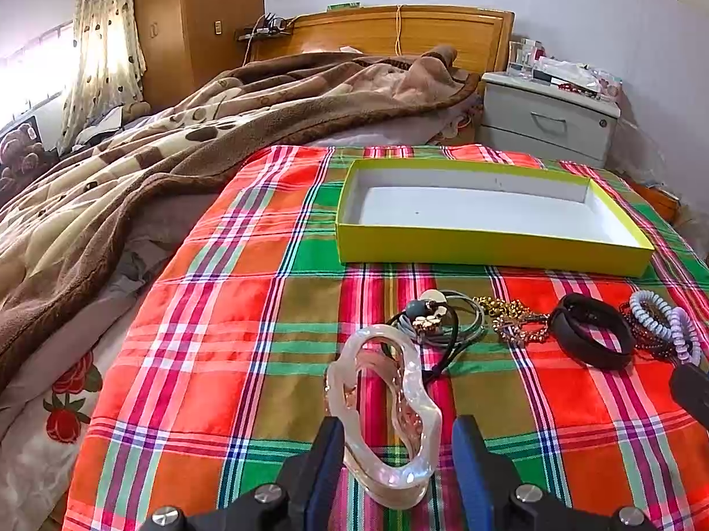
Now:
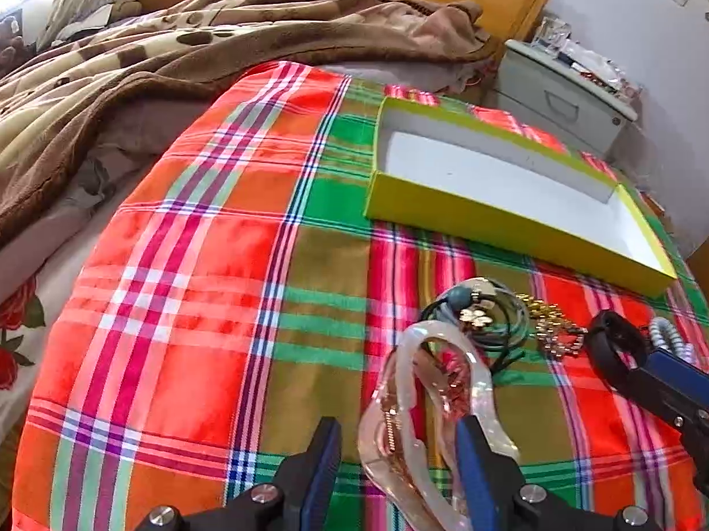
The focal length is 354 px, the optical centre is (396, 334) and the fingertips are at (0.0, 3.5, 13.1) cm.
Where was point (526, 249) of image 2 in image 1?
[492, 260]
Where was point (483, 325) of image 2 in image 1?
[432, 326]
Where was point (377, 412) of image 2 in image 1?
[342, 405]
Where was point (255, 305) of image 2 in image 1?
[253, 339]
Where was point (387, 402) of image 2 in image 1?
[348, 397]
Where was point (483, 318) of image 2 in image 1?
[432, 321]
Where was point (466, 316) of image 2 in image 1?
[418, 321]
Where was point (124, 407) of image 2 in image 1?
[159, 417]
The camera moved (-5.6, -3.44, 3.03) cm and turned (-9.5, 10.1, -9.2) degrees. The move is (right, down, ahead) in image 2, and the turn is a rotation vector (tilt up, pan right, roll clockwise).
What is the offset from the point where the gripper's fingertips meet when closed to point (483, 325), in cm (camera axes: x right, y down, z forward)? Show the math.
Match in image 1: (432, 326)
Lens distortion: small
Without the rotation = (432, 326) rotated by (9.5, -10.1, 9.2) degrees = (375, 268)
Shift in x = 375 - 483 = -108 px
Pixels from centre = 375 - 396 = -21 px
Depth = (focal length × move right - pixels from centre × move ahead) / shift = (354 × (-5.6) - (-21) × 3.03) / (-108) = (-1982.4 - (-63.63)) / (-108) = -1918.77 / (-108) = 17.8 cm
Right of the camera = (x - centre x) × depth / focal length = (483 - 396) × 17.8 / 354 = 4.4 cm
Down from the camera = (y - centre y) × depth / focal length = (325 - 334) × 17.8 / 354 = -0.5 cm
Offset = (right, down, depth) - fingertips = (4.4, -0.5, 17.8) - (0.0, 3.5, 13.1) = (4.4, -4.0, 4.7) cm
Would closing now pinch that exact spot? no
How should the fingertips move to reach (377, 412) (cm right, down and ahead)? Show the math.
Match in image 1: (342, 405)
Lens distortion: small
Without the rotation = (342, 405) rotated by (9.5, -10.1, 9.2) degrees = (271, 332)
Shift in x = 271 - 377 = -106 px
Pixels from centre = 271 - 396 = -125 px
Depth = (focal length × move right - pixels from centre × move ahead) / shift = (354 × (-5.6) - (-125) × 3.03) / (-106) = (-1982.4 - (-378.75)) / (-106) = -1603.65 / (-106) = 15.1 cm
Right of the camera = (x - centre x) × depth / focal length = (377 - 396) × 15.1 / 354 = -0.8 cm
Down from the camera = (y - centre y) × depth / focal length = (412 - 334) × 15.1 / 354 = 3.3 cm
Offset = (right, down, depth) - fingertips = (-0.8, 3.3, 15.1) - (0.0, 3.5, 13.1) = (-0.8, -0.2, 2.0) cm
Would closing now pinch that exact spot? no
